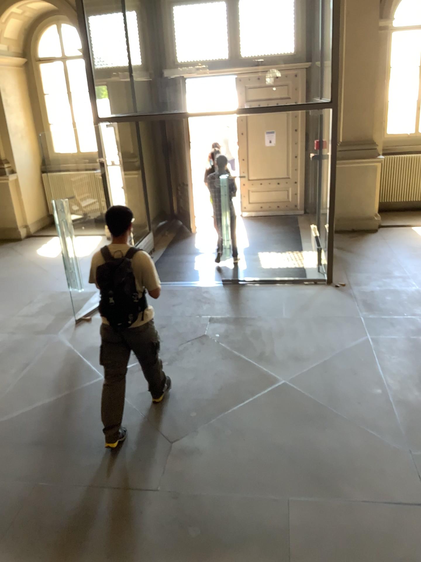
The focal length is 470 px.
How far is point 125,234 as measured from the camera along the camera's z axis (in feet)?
11.5

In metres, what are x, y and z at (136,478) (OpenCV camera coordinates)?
(-0.53, 1.46, 3.36)

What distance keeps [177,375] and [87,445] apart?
1.19m

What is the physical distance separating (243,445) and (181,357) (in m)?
1.54

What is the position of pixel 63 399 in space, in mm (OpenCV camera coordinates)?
(-1343, 1146, 4324)

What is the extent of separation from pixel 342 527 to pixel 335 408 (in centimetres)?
118

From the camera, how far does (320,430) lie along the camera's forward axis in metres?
3.72

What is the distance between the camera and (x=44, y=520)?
3076 millimetres

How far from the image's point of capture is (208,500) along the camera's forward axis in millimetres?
3143

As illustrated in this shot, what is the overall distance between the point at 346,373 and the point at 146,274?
2183 mm

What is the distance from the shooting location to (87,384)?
4.57 meters

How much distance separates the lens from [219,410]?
13.3 feet

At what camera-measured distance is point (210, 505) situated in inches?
122

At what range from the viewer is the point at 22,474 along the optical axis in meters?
3.47

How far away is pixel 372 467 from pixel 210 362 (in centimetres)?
196

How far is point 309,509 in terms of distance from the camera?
3.02 m

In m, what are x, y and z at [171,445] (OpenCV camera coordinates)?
(-0.30, 1.33, 3.66)
